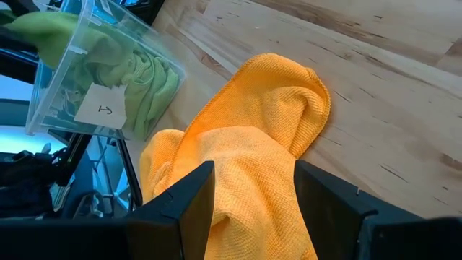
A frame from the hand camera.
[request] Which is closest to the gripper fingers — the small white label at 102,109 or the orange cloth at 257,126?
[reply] orange cloth
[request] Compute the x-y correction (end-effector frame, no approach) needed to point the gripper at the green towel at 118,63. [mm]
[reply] 165 to the left, 30 up
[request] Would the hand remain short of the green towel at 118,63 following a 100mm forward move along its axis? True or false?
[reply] True
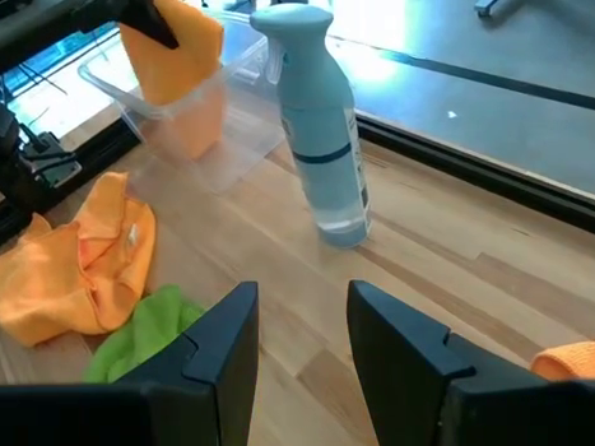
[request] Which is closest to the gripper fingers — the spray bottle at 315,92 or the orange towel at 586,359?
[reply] spray bottle
